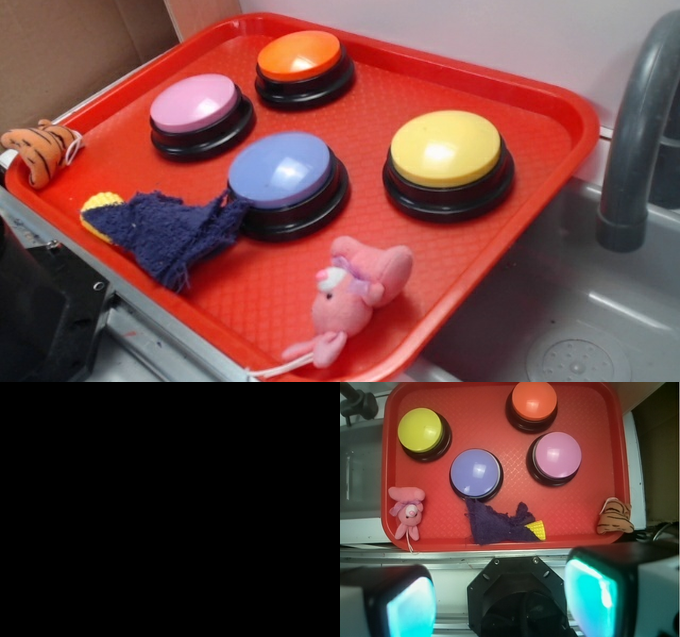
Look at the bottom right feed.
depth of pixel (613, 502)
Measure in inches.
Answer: 10.6
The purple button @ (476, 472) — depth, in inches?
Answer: 10.2
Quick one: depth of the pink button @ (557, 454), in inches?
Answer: 10.1
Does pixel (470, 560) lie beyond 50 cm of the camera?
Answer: No.
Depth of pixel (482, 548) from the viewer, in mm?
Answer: 268
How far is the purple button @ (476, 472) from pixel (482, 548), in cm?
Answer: 11.5
